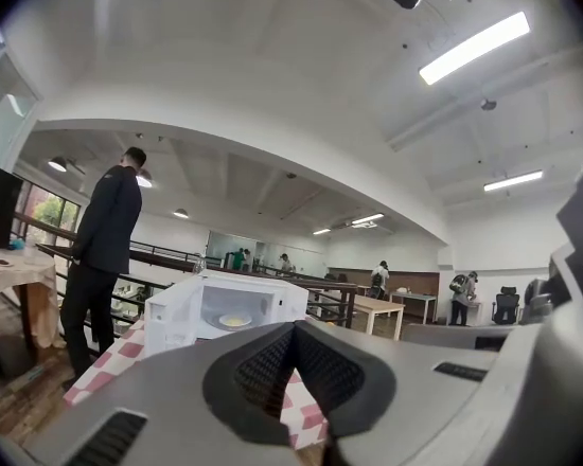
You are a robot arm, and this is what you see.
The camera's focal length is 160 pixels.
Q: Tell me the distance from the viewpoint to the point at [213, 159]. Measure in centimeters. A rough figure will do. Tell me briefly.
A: The point at [213, 159] is at a depth of 316cm.
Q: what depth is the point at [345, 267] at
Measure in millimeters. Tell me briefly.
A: In this image, the depth of the point at [345, 267] is roughly 5182mm.
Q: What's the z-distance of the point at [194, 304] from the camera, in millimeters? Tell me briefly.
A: The estimated depth of the point at [194, 304] from the camera is 449mm.
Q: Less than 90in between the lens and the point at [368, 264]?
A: nope
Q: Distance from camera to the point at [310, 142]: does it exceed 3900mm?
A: nope
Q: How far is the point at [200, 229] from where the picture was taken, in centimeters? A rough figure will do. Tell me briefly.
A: The point at [200, 229] lies at roughly 452cm from the camera.
